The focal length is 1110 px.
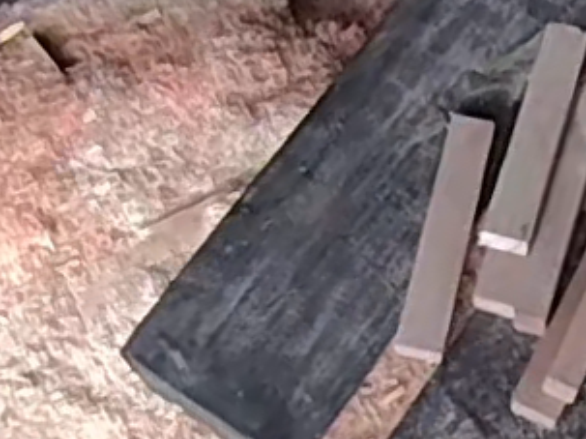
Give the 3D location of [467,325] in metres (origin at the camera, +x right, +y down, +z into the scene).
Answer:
(0.091, 0.055, 0.571)

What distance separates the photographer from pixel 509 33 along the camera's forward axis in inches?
25.46

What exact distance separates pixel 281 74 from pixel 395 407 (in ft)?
2.362

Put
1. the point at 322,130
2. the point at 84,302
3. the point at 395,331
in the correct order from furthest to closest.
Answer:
the point at 84,302, the point at 322,130, the point at 395,331

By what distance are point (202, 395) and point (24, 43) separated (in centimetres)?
80.6

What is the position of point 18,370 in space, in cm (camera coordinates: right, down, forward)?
(-27.6, 15.2, 113.9)

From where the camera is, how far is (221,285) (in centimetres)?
59.3

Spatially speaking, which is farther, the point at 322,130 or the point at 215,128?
the point at 215,128

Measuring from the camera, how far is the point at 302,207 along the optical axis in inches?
23.91

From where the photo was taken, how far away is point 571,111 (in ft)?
1.918

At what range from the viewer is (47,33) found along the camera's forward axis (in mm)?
1281

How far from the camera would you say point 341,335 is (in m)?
0.575

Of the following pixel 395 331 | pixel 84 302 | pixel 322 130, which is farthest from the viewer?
pixel 84 302

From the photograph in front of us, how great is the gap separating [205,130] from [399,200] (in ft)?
1.986

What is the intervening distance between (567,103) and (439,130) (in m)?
0.075

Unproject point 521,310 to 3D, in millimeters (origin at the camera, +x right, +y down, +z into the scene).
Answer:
(115, 46, 554)

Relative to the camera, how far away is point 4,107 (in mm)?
1206

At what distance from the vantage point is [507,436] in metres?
0.543

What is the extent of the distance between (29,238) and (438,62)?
0.627m

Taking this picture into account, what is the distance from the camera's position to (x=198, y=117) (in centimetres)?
118.4

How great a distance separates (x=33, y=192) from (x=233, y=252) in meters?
0.601

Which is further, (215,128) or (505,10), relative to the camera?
(215,128)

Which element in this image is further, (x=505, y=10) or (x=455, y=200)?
(x=505, y=10)
